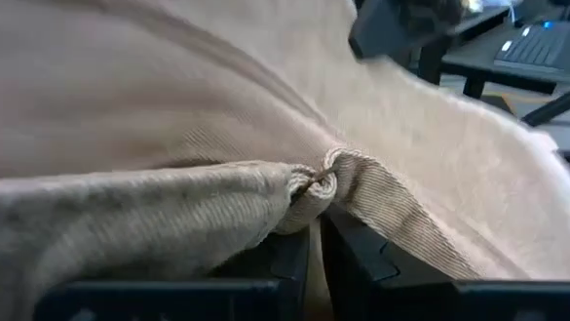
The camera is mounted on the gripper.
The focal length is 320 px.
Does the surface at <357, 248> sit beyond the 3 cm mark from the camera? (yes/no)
Yes.
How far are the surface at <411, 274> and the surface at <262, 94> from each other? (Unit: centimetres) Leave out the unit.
9.7
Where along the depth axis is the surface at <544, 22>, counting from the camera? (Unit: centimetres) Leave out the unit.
113.9
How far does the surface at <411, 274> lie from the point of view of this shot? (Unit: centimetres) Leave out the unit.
6.0
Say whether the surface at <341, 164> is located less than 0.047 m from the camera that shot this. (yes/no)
No.
